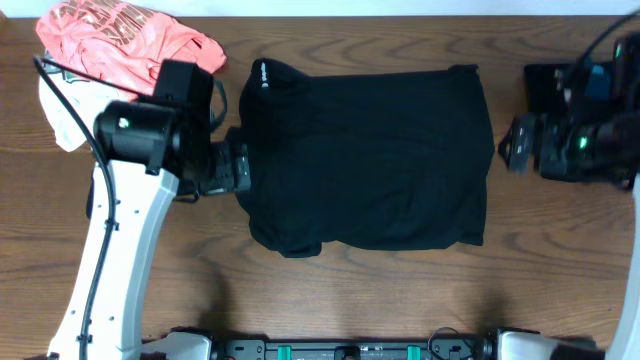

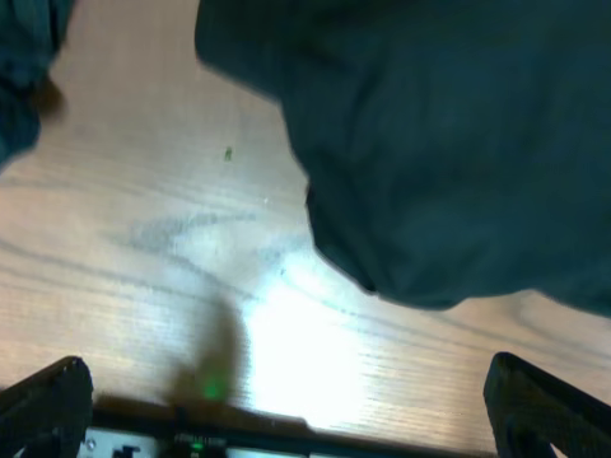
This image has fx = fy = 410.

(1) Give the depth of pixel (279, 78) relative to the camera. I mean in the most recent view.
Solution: 27.4 cm.
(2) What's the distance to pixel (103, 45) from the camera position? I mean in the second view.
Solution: 27.9 cm.
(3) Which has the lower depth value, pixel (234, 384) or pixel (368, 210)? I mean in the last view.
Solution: Pixel (368, 210).
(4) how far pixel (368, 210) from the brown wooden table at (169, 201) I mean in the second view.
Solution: 15.1 cm.
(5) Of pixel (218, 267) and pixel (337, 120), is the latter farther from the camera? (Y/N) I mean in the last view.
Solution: N.
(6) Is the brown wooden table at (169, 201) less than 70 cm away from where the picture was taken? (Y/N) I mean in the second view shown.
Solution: Y.
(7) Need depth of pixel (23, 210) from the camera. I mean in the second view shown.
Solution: 30.9 cm.
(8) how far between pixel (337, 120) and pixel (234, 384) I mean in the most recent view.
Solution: 24.4 cm.
